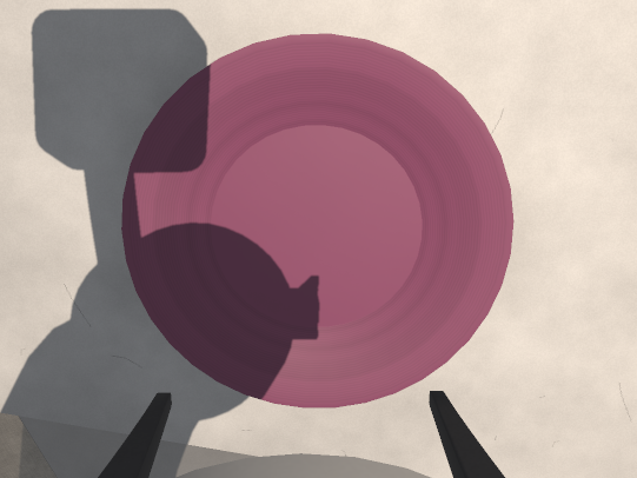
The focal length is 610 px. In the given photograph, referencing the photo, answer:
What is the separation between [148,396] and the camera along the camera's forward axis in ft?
1.089

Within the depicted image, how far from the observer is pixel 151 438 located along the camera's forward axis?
125mm

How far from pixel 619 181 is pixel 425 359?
12.4cm

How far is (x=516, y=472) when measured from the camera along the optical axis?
0.345 metres

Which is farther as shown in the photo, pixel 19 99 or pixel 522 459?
pixel 522 459

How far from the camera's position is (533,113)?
0.929ft

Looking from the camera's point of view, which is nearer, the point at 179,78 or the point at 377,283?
the point at 179,78

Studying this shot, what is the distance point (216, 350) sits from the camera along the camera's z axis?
1.003 ft

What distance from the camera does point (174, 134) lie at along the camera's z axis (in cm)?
27.2

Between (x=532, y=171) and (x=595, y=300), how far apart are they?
0.077 m

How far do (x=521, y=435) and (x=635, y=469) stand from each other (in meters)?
0.069

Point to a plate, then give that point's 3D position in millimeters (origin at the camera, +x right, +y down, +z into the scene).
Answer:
(317, 220), at (-1, -9, 296)

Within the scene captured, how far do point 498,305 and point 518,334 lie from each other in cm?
2.0

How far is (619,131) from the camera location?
11.24 inches

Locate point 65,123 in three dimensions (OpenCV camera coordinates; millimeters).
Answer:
(-118, -54, 287)

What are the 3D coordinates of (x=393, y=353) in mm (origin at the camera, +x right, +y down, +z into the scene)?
(38, 58, 307)

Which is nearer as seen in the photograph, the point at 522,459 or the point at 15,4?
the point at 15,4

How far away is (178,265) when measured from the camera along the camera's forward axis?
296 millimetres
